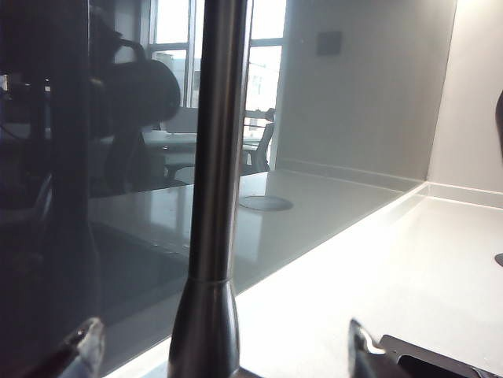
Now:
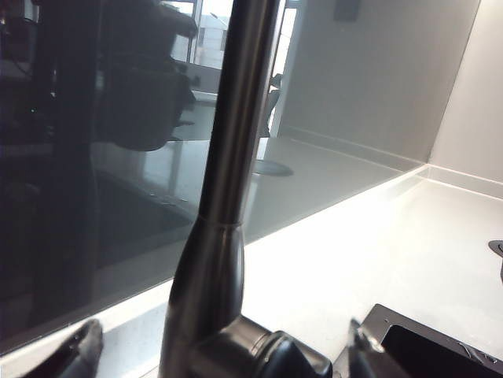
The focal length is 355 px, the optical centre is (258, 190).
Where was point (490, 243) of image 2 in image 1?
[496, 257]
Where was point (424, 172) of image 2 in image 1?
[424, 190]
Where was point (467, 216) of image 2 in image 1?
[471, 231]
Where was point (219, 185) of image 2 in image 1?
[205, 245]
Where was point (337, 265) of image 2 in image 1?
[343, 297]
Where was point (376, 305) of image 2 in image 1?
[385, 336]
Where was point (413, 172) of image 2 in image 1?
[413, 192]
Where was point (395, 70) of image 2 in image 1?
[378, 99]
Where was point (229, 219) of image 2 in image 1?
[218, 276]
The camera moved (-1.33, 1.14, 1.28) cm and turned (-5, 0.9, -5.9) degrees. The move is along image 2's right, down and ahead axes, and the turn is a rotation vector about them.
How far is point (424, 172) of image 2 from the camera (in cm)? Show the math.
Match in image 1: (424, 190)
Lens distortion: small
Corrected for the turn = (424, 190) rotated by (5, -0.9, 5.9) degrees = (418, 176)
Disparity in x = 418 − 424 = -6 px, too small to triangulate
Estimated depth ≈ 117.8 cm
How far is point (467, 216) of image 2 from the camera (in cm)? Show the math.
Match in image 1: (471, 231)
Lens distortion: small
Corrected for the turn = (471, 231) rotated by (5, -0.9, 5.9) degrees = (458, 221)
Disparity in x = 458 − 467 = -9 px, too small to triangulate
Estimated depth ≈ 89.3 cm
